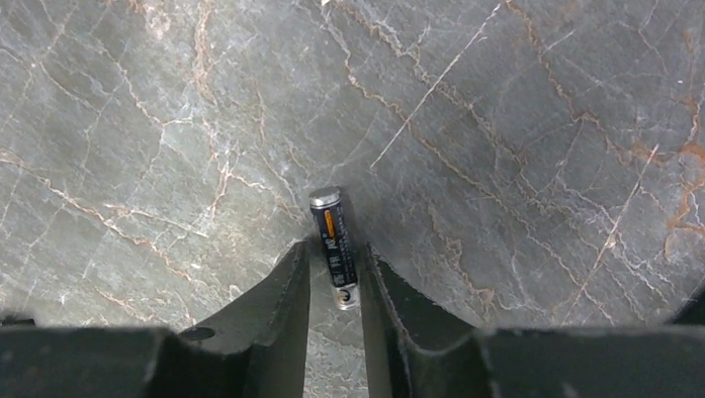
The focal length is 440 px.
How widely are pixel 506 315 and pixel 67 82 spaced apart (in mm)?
169

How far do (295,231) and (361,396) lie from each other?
75mm

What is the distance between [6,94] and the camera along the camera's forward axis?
5.25 inches

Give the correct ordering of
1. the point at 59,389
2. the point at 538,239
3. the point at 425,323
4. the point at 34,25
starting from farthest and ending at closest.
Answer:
the point at 538,239 → the point at 34,25 → the point at 425,323 → the point at 59,389

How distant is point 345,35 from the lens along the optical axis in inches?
5.18

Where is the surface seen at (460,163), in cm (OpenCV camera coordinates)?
(3.5, -1.2, 14.5)

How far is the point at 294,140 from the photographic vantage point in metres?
0.141

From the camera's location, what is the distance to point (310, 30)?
0.429 feet

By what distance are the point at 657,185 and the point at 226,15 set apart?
0.494 feet

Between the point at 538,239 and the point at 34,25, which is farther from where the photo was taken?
the point at 538,239

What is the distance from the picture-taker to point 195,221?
0.148m

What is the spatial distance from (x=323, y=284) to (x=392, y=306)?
71 mm

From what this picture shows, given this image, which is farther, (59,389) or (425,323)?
(425,323)

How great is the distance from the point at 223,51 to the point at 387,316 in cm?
9.5

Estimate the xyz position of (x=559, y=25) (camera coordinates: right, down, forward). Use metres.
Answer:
(0.062, -0.052, 0.133)

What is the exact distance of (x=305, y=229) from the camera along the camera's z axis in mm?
150

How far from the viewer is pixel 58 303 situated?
0.514 ft

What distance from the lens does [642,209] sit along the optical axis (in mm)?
152

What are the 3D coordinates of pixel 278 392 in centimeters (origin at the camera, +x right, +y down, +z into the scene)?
(-1.1, 2.9, 6.5)

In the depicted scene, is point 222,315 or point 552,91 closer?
point 222,315

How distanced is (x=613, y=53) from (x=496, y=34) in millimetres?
37

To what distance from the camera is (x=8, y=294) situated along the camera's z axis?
15.5 centimetres

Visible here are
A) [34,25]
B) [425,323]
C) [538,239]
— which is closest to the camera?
[425,323]
